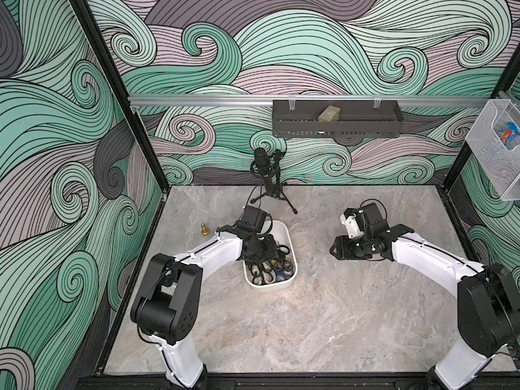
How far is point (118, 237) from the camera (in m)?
0.96
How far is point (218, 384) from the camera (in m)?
0.76
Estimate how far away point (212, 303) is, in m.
0.92
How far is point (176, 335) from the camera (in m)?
0.48
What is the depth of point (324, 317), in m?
0.89
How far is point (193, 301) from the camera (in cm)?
50.0
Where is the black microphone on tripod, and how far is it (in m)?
(266, 163), 0.982 m
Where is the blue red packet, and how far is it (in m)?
(510, 131), 0.850 m
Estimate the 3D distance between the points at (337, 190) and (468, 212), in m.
0.51
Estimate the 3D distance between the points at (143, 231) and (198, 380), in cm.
65.6
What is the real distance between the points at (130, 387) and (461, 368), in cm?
79.5
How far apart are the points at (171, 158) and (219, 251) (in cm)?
72.8
